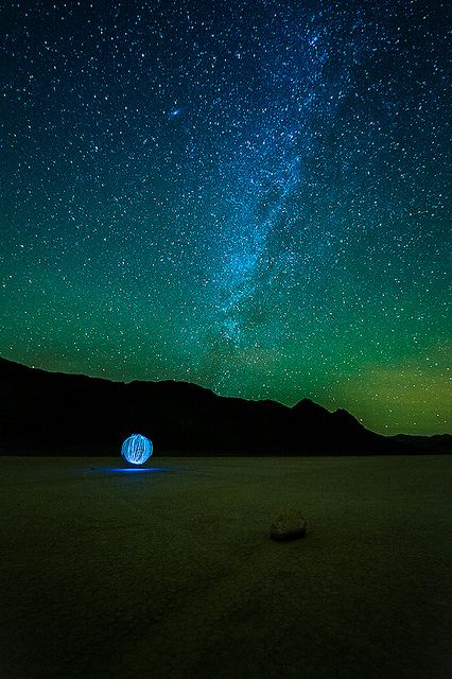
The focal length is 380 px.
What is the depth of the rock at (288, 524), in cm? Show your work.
Edge pixels: (270, 526), (306, 526)
True span ≈ 34.2 cm
Span in the image = 306 - 270 = 36 px
Distance from the camera = focal length * true span / span in the image = 380 * 34.2 / 36 = 361.0 cm
